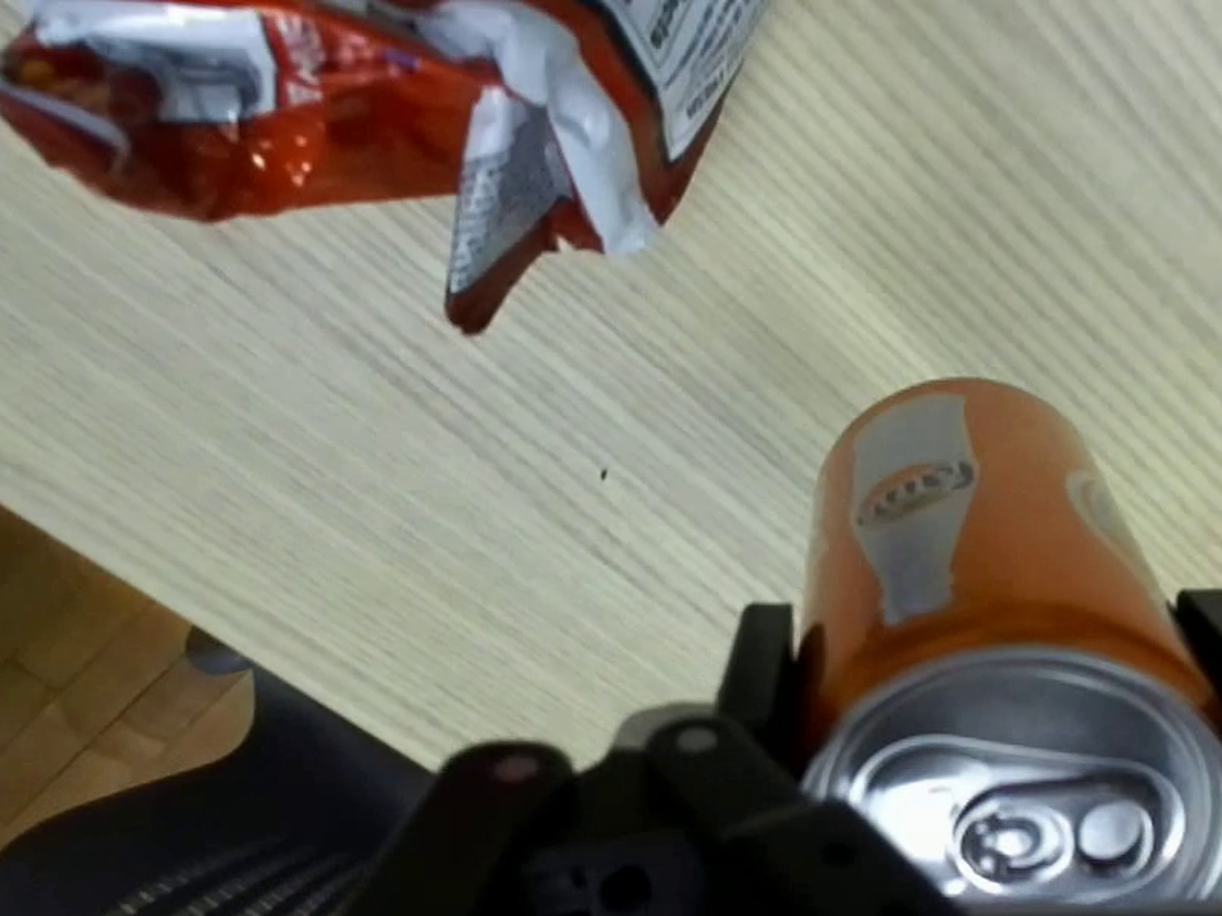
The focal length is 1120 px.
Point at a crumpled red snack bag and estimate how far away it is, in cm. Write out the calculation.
Pixel: (355, 115)
Opposite edges: (52, 167), (696, 167)
Size in pixels = 696 − 52 = 644 px
Actual size ≈ 11.4 cm
Depth = focal length × actual size / size in pixels = 1120 × 11.4 / 644 = 19.8 cm
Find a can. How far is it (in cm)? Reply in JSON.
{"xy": [997, 529], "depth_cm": 14.8}
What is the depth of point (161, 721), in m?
1.219
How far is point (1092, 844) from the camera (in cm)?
13.3
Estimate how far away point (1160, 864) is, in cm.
13.2
